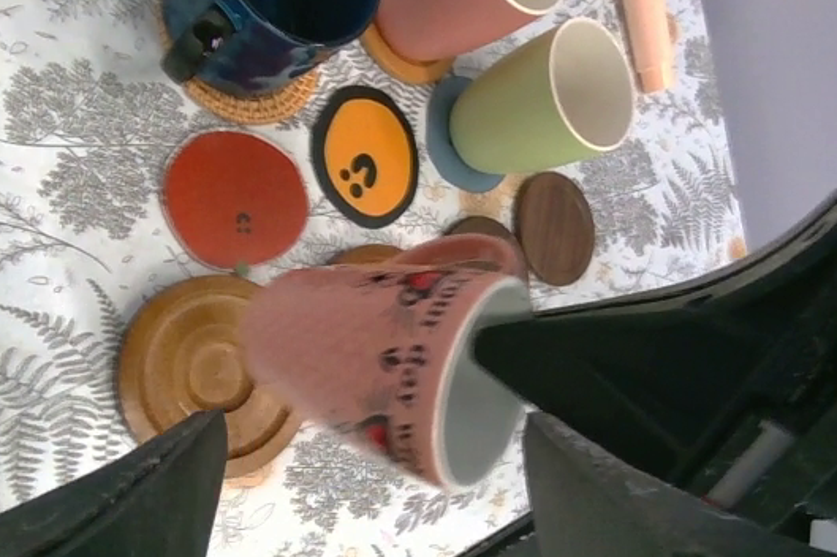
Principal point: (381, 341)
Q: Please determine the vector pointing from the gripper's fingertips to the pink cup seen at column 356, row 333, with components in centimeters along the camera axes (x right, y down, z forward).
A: [-0.5, -2.1, 5.3]
